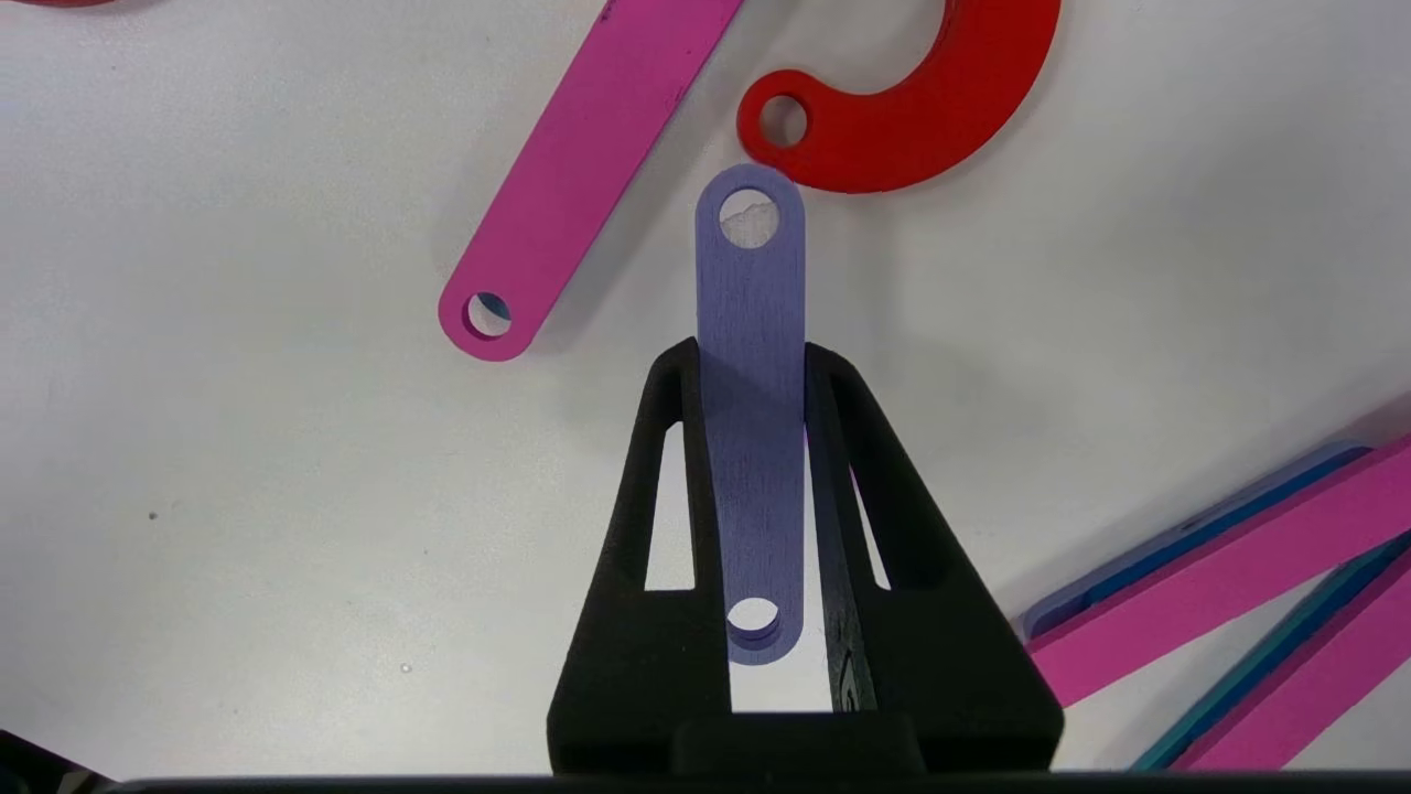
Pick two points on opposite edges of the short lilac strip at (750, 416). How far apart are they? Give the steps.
Real span ≈ 9.0 cm
Endpoints: (750, 164), (750, 665)
Apparent span = 665 − 164 = 501 px
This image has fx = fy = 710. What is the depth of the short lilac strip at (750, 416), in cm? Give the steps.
Depth = focal length × real span / apparent span = 710 × 9.0 / 501 = 12.8 cm
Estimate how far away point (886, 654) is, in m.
0.072
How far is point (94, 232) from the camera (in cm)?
14.7
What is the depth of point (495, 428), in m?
0.162
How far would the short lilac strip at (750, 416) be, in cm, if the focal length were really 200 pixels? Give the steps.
Depth = focal length × real span / apparent span = 200 × 9.0 / 501 = 3.6 cm
